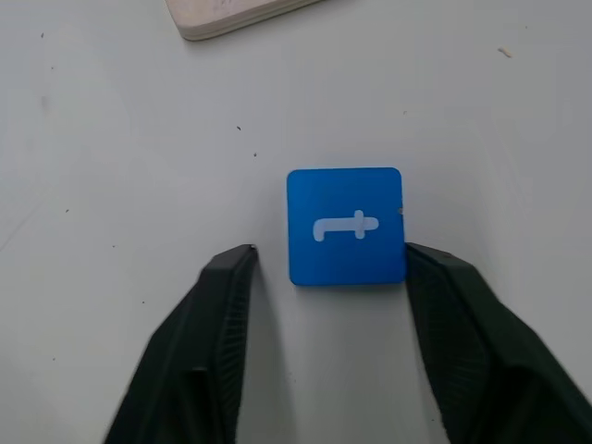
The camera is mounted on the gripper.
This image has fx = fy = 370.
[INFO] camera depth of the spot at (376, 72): 0.111 metres
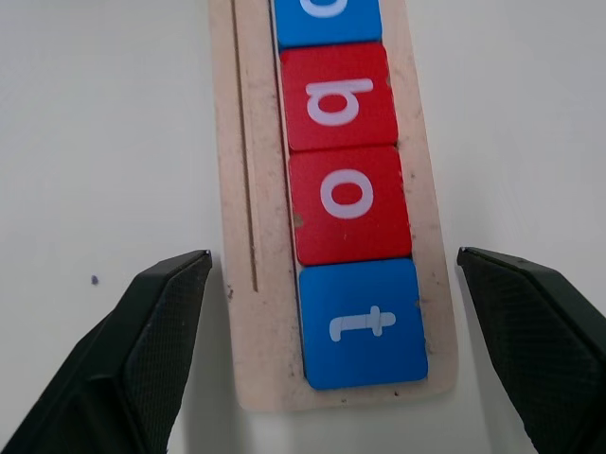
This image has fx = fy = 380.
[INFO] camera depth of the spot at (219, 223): 0.112 metres
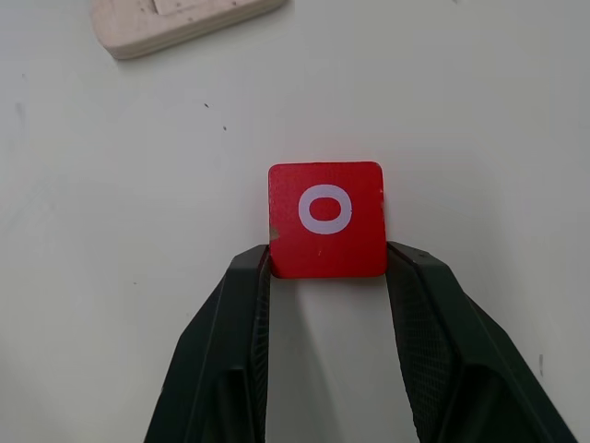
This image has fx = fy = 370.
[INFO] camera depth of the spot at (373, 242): 0.094 metres
